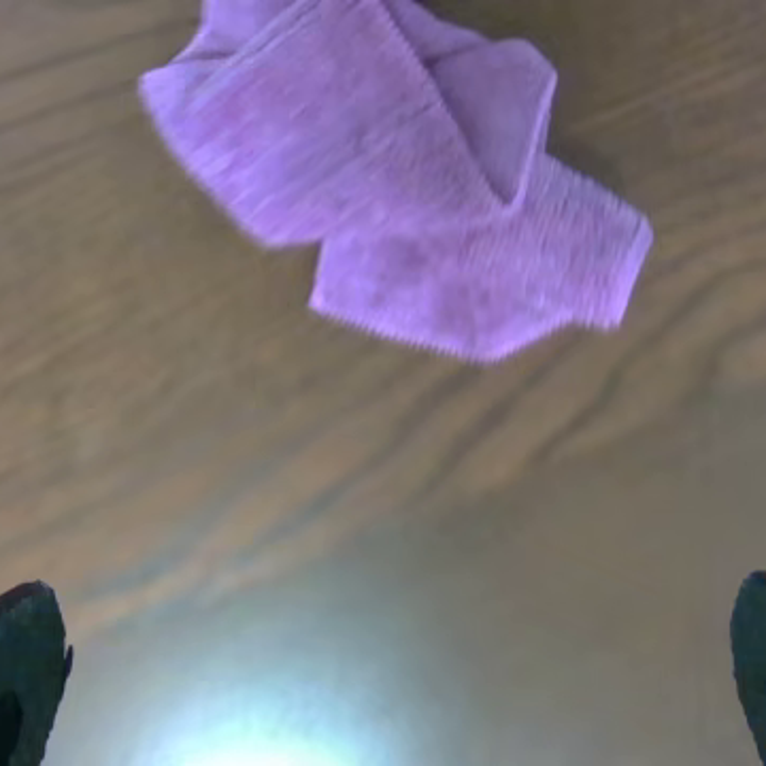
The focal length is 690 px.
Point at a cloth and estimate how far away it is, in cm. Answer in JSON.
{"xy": [354, 118], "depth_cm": 23.3}
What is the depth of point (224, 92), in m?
0.243
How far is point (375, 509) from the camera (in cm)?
27.0
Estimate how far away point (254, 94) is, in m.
0.240
